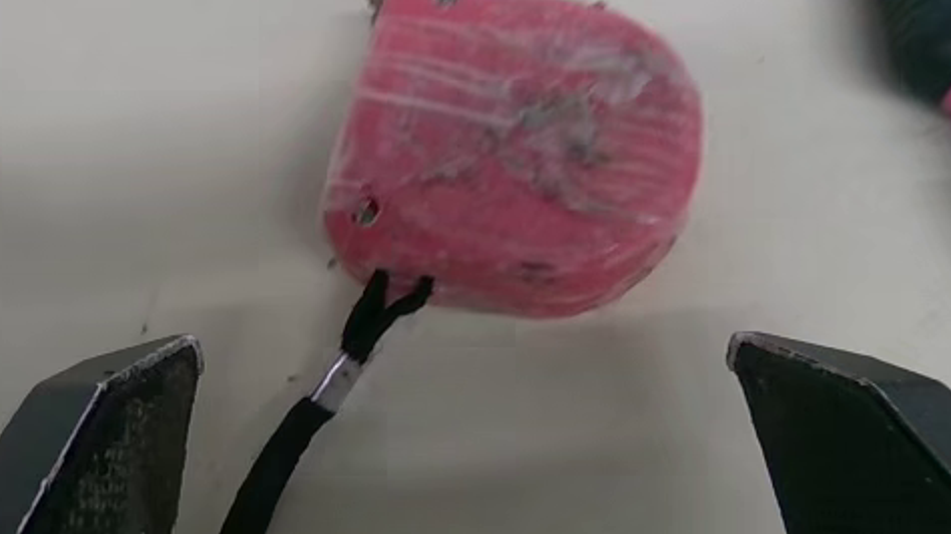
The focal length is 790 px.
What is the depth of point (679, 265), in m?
0.128
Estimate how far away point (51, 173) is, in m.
0.144
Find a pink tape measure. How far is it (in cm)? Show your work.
Pixel: (518, 153)
Edge pixels: (342, 130), (696, 178)
Apparent size = sqrt((696 - 342)**2 + (178 - 130)**2) = 357 px
Actual size ~ 5.4 cm
Depth = focal length * actual size / apparent size = 790 * 5.4 / 357 = 11.9 cm
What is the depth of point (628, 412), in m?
0.114
